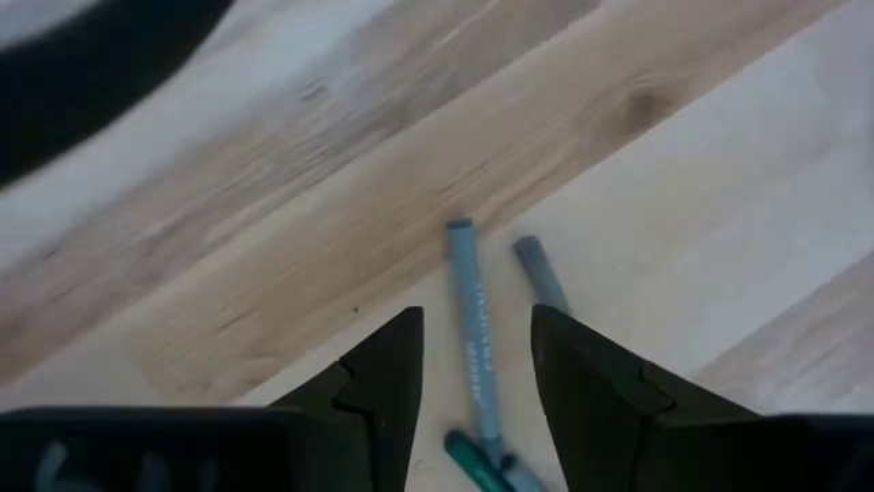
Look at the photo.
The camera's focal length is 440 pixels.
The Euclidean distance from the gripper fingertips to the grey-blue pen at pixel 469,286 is 1.5 inches.
